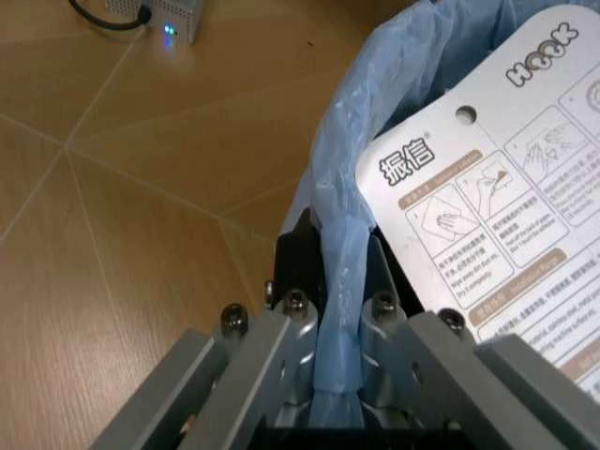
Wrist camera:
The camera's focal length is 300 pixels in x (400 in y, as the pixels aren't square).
The 3D distance between point column 112, row 309 and point column 330, row 54 comes to 504 mm.
The distance from the camera to point column 330, row 54 is 606 mm.
A string stretched from point column 500, row 153 to point column 285, row 157 would measure 388 mm.
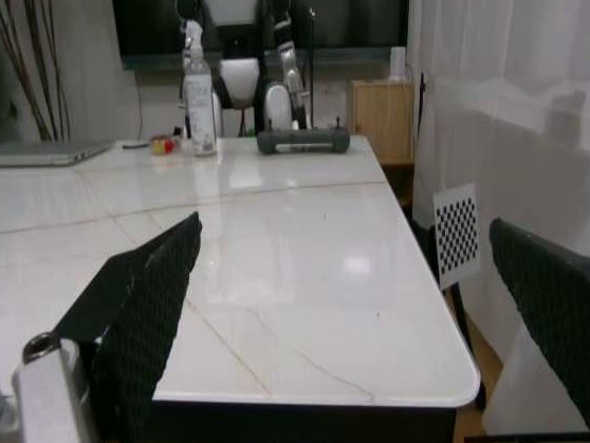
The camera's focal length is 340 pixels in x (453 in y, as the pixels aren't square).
The 3D distance between point column 572, row 134 and point column 348, row 154 comes to 651 mm.
The distance from the camera to point column 236, row 74 is 1095 mm.
A string stretched from point column 236, row 74 to point column 126, row 100 would measure 1954 mm.
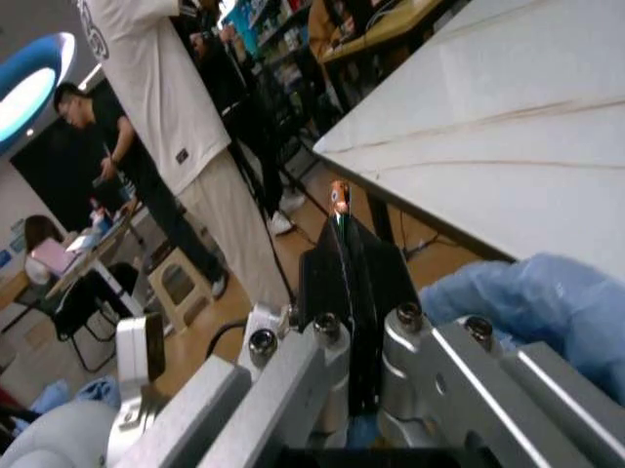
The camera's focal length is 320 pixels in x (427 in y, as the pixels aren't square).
The 3D distance between point column 106, row 236 and point column 196, row 122 comes to 1395 mm.
The distance from the camera to point column 196, row 122 is 1178 mm.
A string stretched from point column 230, row 247 to point column 176, row 265 would measure 1187 mm.
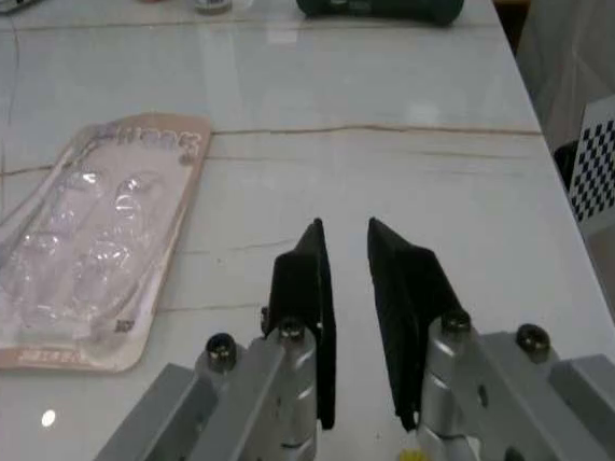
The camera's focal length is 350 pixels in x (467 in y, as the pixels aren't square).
The 3D distance between point column 85, row 455 and point column 268, row 200 comes to 151 mm.
The distance from the camera to point column 268, row 200 is 249 mm.
A string stretched from point column 481, row 92 to point column 120, row 55 would measure 401 mm.
